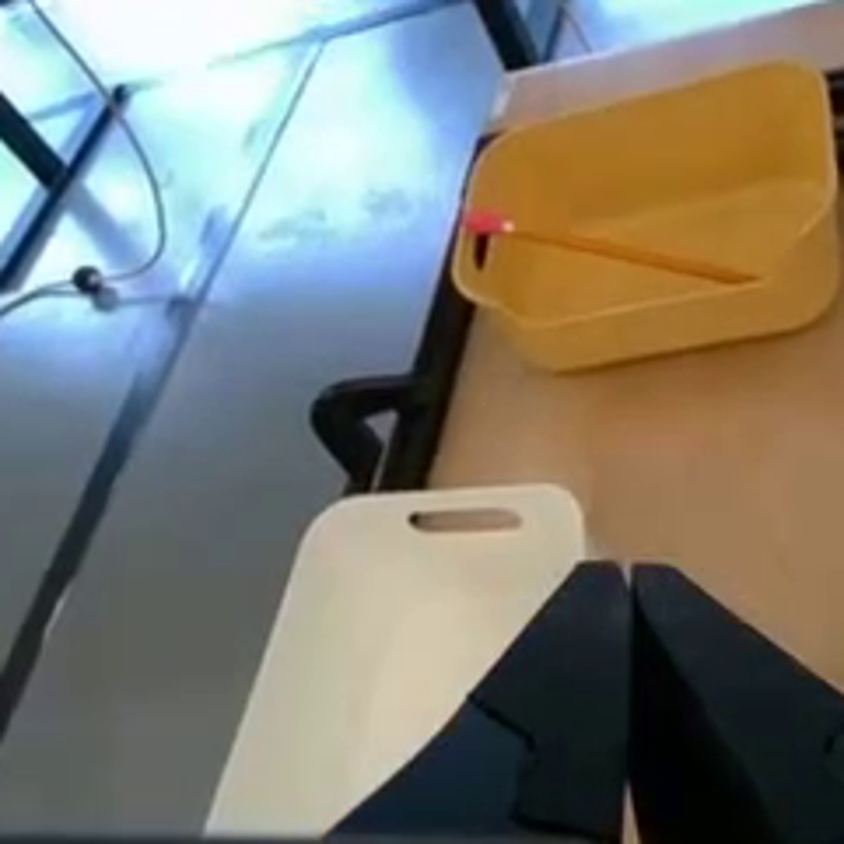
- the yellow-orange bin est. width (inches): 9
